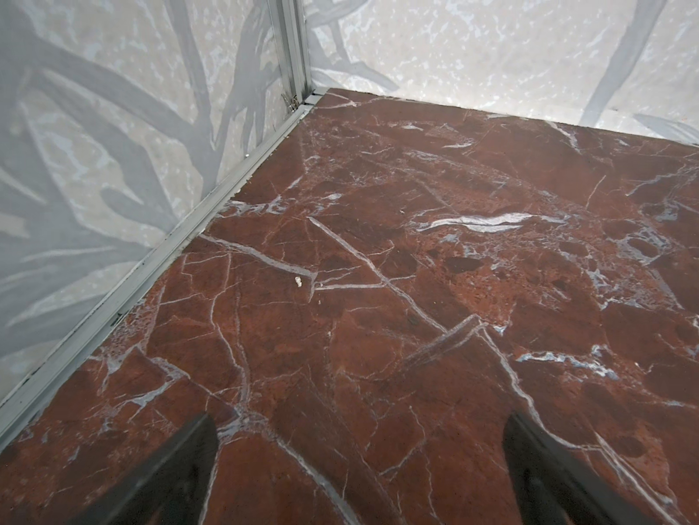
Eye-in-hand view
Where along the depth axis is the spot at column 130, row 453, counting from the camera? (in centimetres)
Around 15.4cm

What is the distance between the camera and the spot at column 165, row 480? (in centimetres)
Around 7.4cm

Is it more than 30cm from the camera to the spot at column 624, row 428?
No

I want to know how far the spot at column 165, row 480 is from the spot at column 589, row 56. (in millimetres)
Around 474mm

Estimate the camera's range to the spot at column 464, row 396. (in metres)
Around 0.163m

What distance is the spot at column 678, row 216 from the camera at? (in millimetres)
Around 238mm

